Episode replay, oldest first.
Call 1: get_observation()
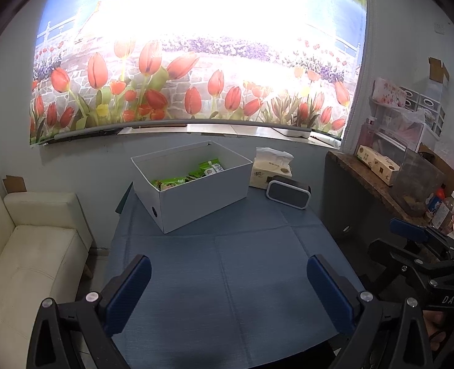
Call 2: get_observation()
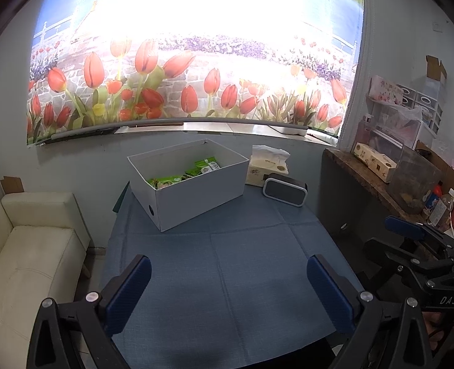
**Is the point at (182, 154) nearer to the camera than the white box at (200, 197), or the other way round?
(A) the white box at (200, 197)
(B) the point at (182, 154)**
(A) the white box at (200, 197)

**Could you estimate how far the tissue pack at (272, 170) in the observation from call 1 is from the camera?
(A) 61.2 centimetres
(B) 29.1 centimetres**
(A) 61.2 centimetres

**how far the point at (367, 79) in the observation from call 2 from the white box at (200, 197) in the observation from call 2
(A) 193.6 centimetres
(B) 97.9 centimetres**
(B) 97.9 centimetres

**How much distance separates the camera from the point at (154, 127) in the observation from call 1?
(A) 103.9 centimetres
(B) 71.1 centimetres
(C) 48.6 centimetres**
(B) 71.1 centimetres

